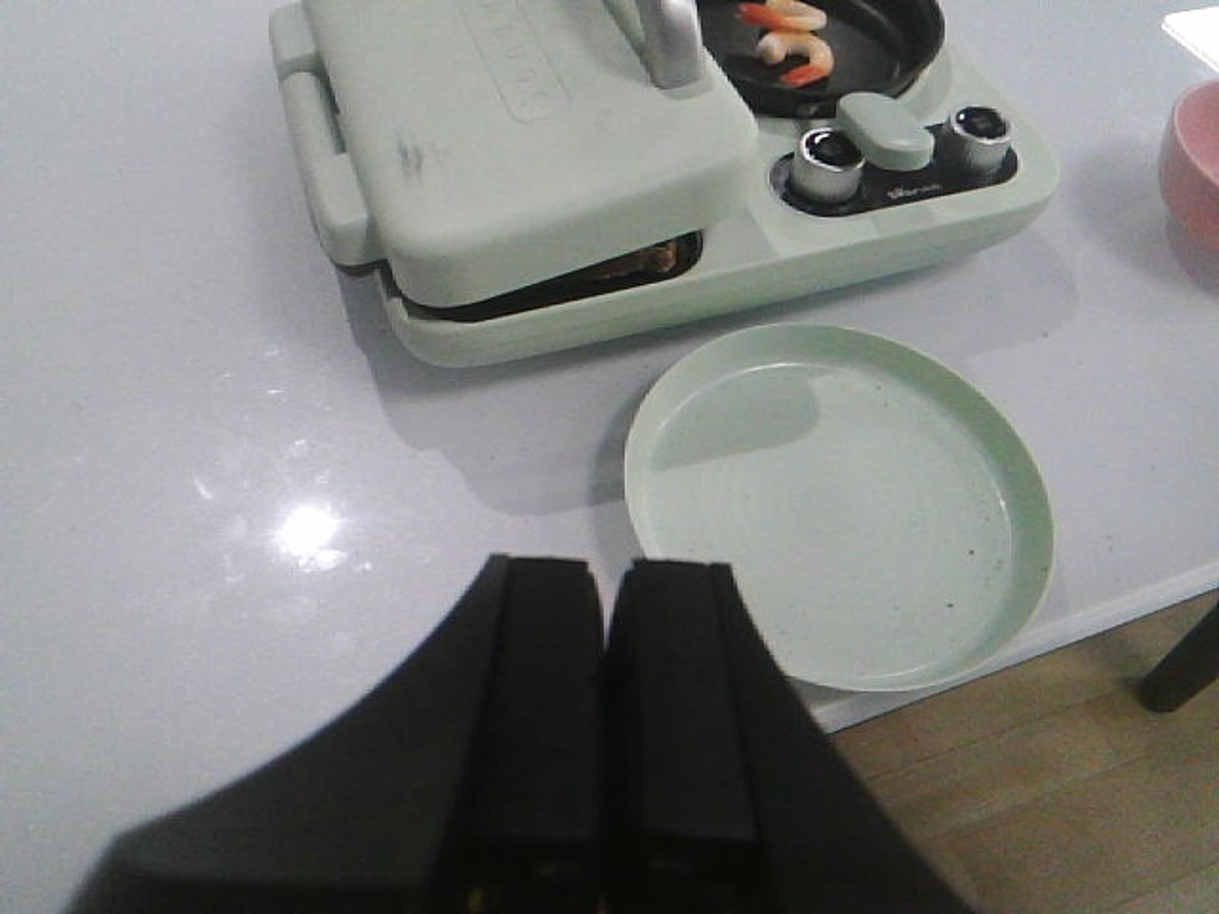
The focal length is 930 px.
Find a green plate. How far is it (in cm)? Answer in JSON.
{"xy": [814, 457], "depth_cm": 43.5}
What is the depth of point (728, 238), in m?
0.440
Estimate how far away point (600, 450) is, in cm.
43.7
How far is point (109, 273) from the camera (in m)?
0.485
